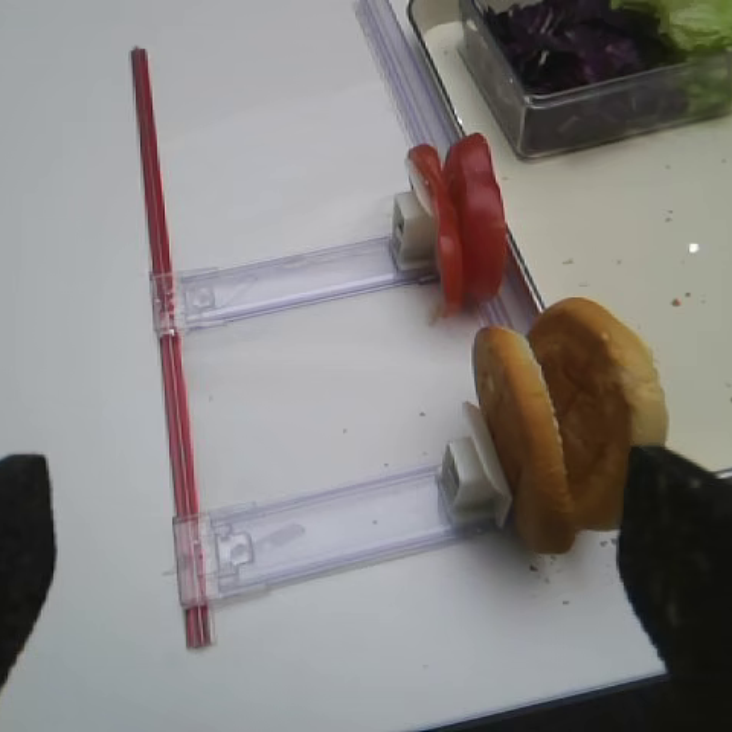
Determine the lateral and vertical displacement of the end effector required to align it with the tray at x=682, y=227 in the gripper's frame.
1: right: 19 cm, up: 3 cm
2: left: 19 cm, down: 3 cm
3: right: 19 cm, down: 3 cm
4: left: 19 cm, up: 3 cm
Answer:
3
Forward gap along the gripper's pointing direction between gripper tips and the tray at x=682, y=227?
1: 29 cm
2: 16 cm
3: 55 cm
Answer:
1
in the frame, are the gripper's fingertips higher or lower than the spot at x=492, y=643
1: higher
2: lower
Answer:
1
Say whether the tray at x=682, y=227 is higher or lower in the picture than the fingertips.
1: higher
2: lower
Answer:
1
